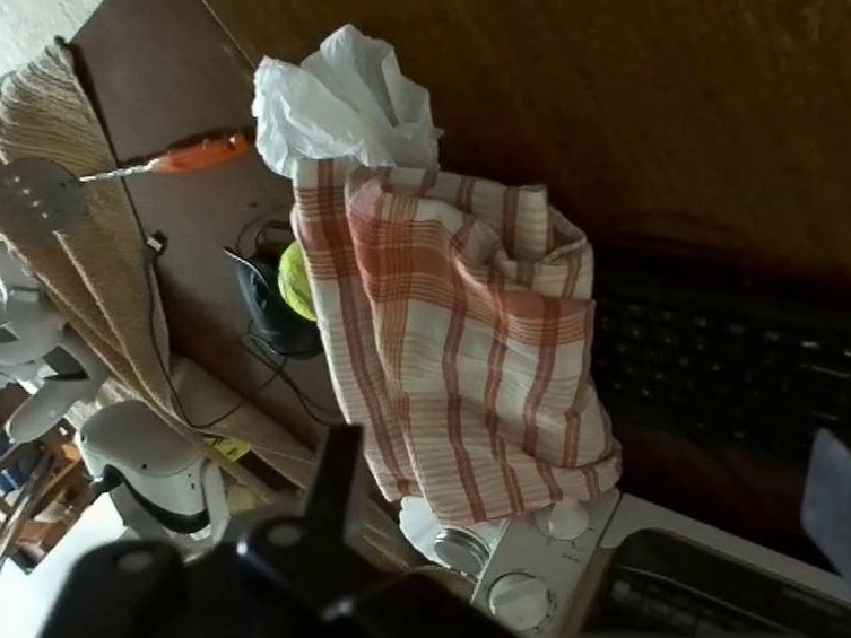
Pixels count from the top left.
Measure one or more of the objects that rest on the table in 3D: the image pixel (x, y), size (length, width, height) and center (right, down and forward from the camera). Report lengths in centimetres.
white plastic bag: [350, 98]; [11.7, 8.0, 2.8]; [-5.5, -13.1, 51.2] cm

